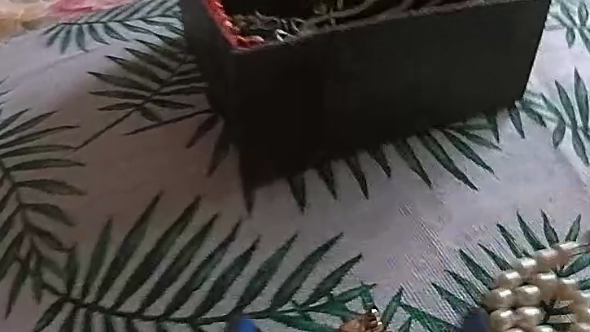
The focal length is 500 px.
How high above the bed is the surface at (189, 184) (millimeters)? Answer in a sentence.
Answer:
Its height is 0 millimeters.
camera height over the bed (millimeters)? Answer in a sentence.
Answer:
The camera is at 134 millimeters.
